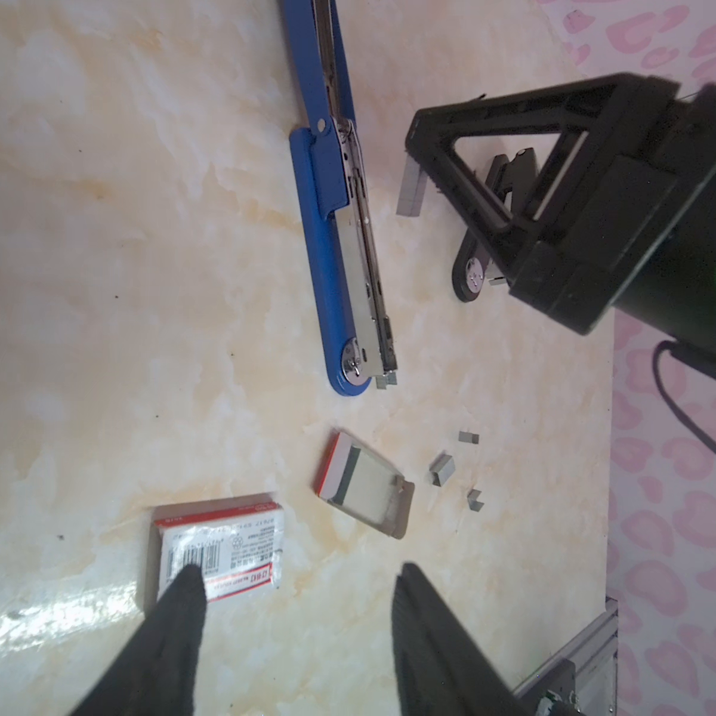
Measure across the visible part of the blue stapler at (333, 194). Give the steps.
True span ≈ 4.0 cm
Opposite edges: (299, 201), (366, 189)
Apparent span = √((366 - 299)² + (201 - 189)²) = 68 px
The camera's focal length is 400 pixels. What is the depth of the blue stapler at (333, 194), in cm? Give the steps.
Depth = focal length × true span / apparent span = 400 × 4.0 / 68 = 23.5 cm
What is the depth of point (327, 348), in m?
0.247
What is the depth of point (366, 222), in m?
0.232
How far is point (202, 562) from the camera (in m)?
0.187
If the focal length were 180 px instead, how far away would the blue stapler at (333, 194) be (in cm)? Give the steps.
Depth = focal length × true span / apparent span = 180 × 4.0 / 68 = 10.6 cm
